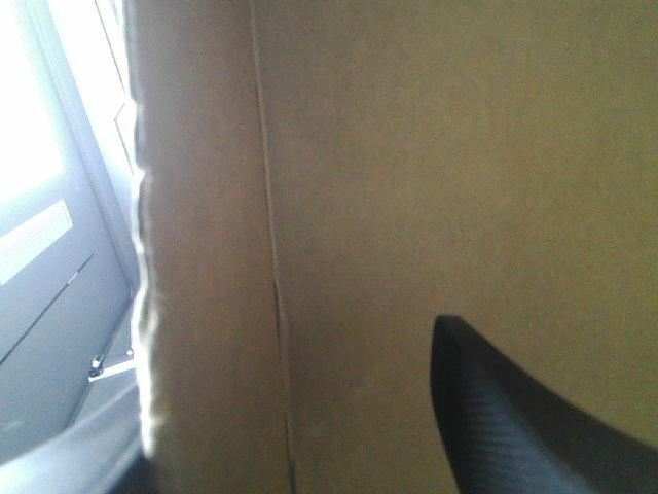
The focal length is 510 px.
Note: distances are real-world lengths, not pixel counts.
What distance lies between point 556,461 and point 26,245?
11.345 ft

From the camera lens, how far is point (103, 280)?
4032mm

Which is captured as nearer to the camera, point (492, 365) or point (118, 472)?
point (118, 472)

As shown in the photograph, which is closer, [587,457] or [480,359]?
[587,457]

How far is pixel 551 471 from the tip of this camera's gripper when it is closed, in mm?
63

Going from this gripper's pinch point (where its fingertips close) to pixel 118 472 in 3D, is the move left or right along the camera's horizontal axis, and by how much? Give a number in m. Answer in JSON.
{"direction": "left", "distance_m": 0.027}

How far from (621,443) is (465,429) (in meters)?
0.033

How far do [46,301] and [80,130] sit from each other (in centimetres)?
136.1

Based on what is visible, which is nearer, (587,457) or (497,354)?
(587,457)

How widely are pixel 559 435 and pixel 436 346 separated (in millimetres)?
43

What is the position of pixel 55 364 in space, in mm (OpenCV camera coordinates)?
(-1713, 911, 3256)

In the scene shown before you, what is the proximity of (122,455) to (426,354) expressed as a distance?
0.413ft

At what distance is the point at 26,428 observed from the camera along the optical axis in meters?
2.896

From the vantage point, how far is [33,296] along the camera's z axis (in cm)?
308.2

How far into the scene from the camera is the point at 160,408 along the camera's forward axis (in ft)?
0.264

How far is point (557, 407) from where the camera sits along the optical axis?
0.079 meters

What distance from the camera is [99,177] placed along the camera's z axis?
4.062 m

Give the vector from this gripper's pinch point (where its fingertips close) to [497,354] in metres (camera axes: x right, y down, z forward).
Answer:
(0.031, -0.006, -0.023)

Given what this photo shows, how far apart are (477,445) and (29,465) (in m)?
0.069

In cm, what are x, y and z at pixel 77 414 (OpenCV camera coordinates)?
(-170.7, 133.1, 354.0)

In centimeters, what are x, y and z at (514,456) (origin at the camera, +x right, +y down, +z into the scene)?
(2.7, 3.4, 7.3)

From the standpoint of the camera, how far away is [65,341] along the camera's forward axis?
339.6 cm

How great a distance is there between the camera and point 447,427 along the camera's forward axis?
4.20 inches

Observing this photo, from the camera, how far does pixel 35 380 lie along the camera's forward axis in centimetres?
301.4
